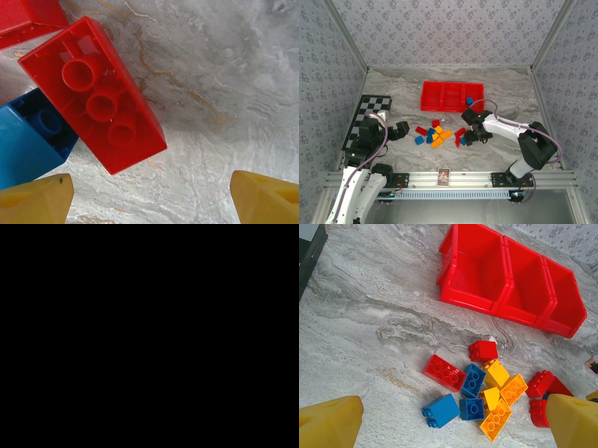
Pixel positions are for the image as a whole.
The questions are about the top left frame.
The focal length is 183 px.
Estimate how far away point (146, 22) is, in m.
0.09
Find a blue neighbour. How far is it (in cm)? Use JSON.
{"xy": [26, 139], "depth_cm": 7.0}
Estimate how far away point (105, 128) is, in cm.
8.4
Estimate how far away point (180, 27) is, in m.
0.09
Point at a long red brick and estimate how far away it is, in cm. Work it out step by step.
Location: (93, 93)
Opposite edges: (54, 36), (137, 162)
Size in pixels = √((137 − 54)² + (162 − 36)²) = 151 px
Physical size ≈ 6.3 cm
Depth = focal length × physical size / size in pixels = 183 × 6.3 / 151 = 7.6 cm
